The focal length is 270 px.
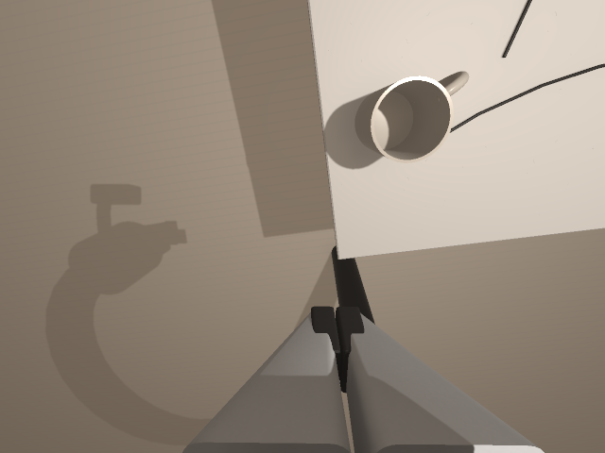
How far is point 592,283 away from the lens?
1173 mm

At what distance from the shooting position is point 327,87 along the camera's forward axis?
12.89 inches

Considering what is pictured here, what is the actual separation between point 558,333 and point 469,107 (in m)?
1.517

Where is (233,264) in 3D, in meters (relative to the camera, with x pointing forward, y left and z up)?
(1.197, 0.301, -0.168)

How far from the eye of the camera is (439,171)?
1.179 feet

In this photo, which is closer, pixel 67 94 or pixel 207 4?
pixel 207 4

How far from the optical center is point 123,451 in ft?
5.639

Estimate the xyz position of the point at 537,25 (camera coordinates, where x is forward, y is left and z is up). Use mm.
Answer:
(299, -257, 220)

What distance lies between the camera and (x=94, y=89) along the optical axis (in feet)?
3.137

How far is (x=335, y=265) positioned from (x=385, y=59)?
786 millimetres

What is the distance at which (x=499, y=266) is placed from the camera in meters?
1.158

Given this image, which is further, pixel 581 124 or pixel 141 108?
pixel 141 108

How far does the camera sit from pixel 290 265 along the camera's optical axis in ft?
3.902

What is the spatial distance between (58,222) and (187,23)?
3.142 feet

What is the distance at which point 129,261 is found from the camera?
1.209m

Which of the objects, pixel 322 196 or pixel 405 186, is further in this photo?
pixel 322 196

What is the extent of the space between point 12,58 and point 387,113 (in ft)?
4.323

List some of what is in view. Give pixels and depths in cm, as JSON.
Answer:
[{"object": "mug", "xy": [408, 117], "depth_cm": 33.3}]
